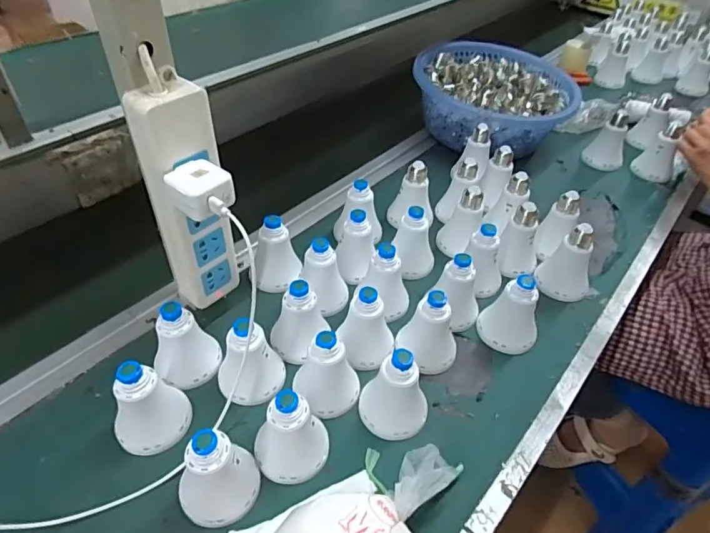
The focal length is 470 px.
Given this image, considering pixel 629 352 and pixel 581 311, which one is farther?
pixel 629 352

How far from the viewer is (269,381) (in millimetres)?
456

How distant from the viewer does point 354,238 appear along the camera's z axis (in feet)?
1.852

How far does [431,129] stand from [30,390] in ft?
2.242

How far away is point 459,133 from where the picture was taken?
0.790 meters

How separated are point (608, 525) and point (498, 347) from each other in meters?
0.802

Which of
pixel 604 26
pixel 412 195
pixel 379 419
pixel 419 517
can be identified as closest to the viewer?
pixel 419 517

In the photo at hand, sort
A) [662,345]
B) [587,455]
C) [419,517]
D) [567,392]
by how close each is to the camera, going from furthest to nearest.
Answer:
1. [587,455]
2. [662,345]
3. [567,392]
4. [419,517]

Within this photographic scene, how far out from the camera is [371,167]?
0.775 metres

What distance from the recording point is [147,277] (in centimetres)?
63.3

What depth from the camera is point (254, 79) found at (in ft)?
2.921

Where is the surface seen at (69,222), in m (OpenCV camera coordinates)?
(-0.394, -0.061, 0.653)

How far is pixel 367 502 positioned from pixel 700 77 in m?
1.239

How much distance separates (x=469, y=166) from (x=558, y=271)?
0.610 feet

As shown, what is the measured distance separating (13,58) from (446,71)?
3.156 ft

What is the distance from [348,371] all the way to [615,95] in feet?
3.249

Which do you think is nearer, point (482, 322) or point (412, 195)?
point (482, 322)

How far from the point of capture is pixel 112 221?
0.676 metres

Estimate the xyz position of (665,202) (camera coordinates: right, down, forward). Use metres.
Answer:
(0.495, -0.102, 0.755)

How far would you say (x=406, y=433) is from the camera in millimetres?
436

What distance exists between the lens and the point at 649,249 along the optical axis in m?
0.666

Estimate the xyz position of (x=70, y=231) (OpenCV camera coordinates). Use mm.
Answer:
(-393, -49, 656)

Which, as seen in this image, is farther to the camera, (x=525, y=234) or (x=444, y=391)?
(x=525, y=234)
